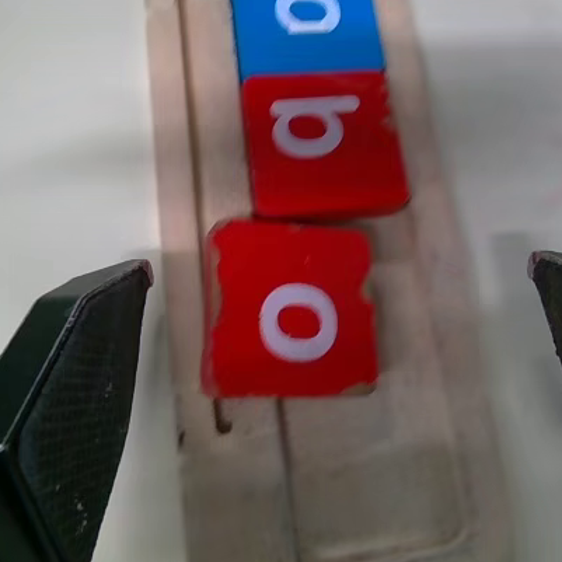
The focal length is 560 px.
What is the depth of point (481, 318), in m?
0.113
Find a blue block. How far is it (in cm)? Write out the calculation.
Pixel: (317, 41)
Endpoints: (234, 16), (374, 6)
Apparent size = √((374 - 234)² + (16 - 6)²) = 140 px
Physical size ≈ 3.1 cm
Distance = focal length · physical size / apparent size = 560 · 3.1 / 140 = 12.4 cm
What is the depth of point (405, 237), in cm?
11.6
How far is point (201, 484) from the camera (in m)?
0.099
